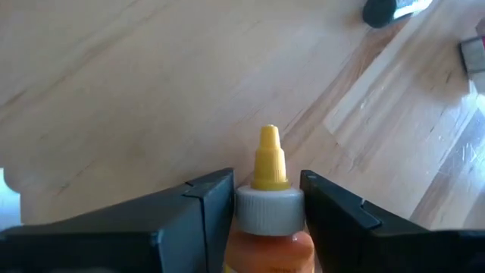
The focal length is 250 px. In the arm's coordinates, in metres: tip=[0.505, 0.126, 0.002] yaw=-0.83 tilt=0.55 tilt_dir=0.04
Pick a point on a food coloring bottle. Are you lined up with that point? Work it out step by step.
Food coloring bottle: pixel (267, 227)
Going straight down, the gripper lands at: (270, 179)
Gap right in the image ≈ -0.011 m
Gap up in the image ≈ -0.014 m
Image right, in the arm's axes = (cos(yaw), sin(yaw)) = (cos(-0.83), sin(-0.83)) = (0.675, -0.738)
Image up, in the arm's axes = (-sin(yaw), cos(yaw)) = (0.738, 0.675)
Move = gap right × image right + gap up × image up = -0.011 × (0.675, -0.738) + (-0.014) × (0.738, 0.675) = (-0.018, -0.001) m
Target = tip + move = (0.505, 0.126) + (-0.018, -0.001) = (0.487, 0.125) m
Length of the move = √((-0.018)² + (-0.001)²) = 0.018 m
Lined up (within 0.02 m)? 0.018 < 0.02, so yes
